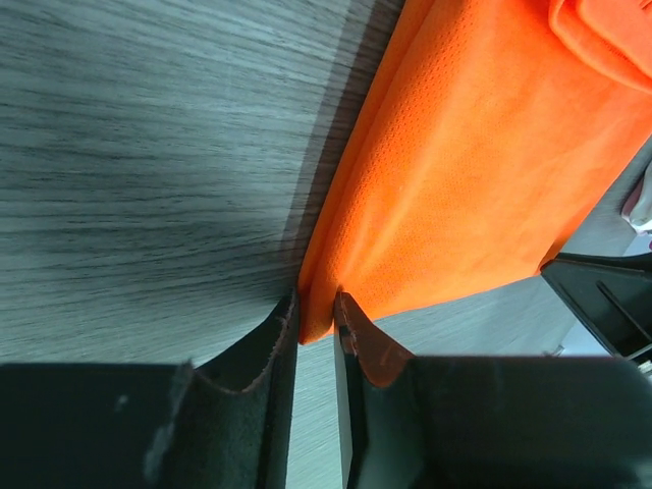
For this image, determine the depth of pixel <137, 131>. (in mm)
87 mm
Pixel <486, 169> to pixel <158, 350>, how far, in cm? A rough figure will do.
15 cm
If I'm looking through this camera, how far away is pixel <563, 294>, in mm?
286 mm
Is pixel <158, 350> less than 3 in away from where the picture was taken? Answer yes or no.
no
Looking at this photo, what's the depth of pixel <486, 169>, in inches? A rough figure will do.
7 in
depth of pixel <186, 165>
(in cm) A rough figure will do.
10 cm
